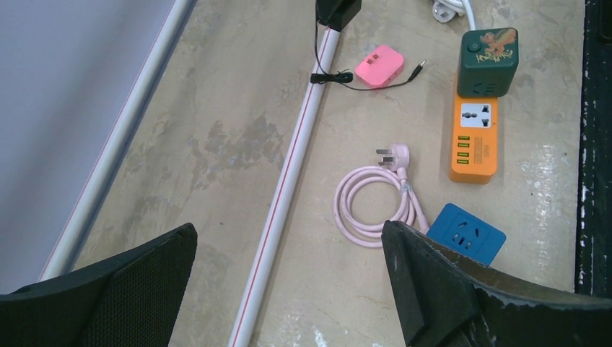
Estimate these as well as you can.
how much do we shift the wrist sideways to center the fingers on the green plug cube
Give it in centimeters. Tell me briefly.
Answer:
Should be 20.8 cm to the right.
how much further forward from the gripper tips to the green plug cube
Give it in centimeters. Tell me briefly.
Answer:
That'd be 25.4 cm.
